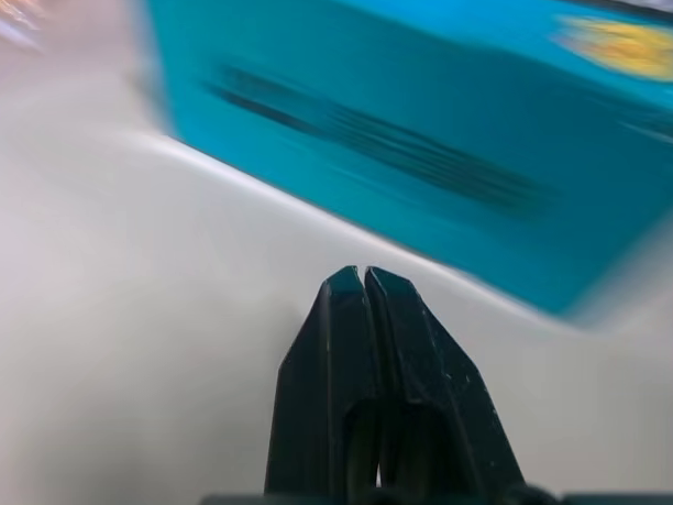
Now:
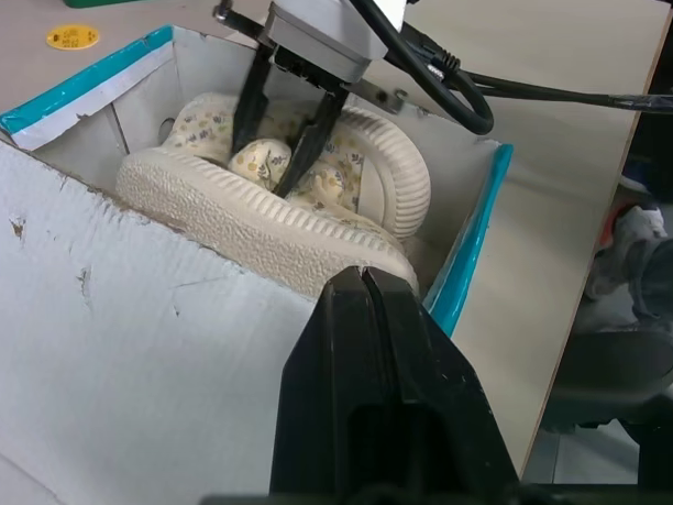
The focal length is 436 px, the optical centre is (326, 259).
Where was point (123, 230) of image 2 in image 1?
out of view
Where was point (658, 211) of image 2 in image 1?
out of view
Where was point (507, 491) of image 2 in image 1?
on the gripper
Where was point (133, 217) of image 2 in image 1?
out of view
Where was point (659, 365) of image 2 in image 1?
out of view
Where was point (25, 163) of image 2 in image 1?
out of view
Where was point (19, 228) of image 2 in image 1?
out of view
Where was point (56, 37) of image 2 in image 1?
out of view
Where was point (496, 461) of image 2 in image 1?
on the gripper
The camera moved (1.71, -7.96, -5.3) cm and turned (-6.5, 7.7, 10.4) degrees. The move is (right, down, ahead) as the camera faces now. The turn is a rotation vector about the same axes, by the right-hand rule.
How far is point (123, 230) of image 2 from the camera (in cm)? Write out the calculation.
Same point in image 1: out of view, so can't triangulate
Depth by eye ≈ 14.0 cm
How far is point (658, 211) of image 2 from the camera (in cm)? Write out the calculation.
Same point in image 1: out of view, so can't triangulate
Depth by eye ≈ 83.2 cm
